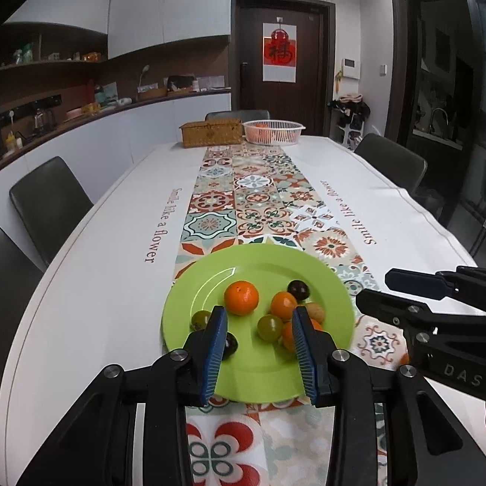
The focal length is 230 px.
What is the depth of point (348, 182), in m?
0.581
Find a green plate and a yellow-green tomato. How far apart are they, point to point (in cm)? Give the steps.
Green plate: pixel (262, 378), depth ≈ 19.4 cm
Yellow-green tomato: pixel (269, 327), depth ≈ 22.4 cm
Difference across the image ≈ 4.3 cm
Depth difference = 22.4 - 19.4 = 3.0 cm
Straight-line distance = sqrt(difference across the image^2 + depth difference^2) = sqrt(4.3^2 + 3.0^2) = 5.2 cm
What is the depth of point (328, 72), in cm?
160.5
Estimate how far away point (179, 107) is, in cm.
147.1
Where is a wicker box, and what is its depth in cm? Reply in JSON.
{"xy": [211, 133], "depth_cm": 83.2}
